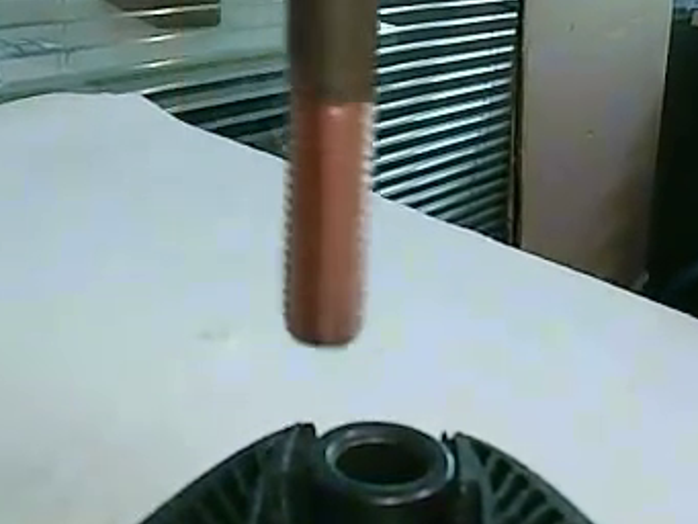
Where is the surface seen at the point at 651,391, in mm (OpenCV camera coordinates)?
(137, 59, 410)

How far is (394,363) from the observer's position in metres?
0.420

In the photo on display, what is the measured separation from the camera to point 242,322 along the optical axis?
0.448 meters

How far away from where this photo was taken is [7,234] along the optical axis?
0.515 m

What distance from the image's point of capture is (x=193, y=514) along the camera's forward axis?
11.1 cm

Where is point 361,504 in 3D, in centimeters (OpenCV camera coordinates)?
(0.2, 3.1, 11.5)

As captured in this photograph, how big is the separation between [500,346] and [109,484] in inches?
7.67

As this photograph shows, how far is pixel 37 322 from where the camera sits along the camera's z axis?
434 mm

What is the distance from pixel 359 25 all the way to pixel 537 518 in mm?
60

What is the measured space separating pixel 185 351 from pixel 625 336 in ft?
0.708

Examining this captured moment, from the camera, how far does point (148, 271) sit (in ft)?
1.599

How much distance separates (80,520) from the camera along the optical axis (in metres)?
0.315

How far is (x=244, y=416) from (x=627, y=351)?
19.1 centimetres

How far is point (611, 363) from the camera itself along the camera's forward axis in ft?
1.413

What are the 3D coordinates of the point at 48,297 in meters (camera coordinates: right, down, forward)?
(-0.145, 0.018, 0.455)

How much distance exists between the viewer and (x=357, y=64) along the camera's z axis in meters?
0.099
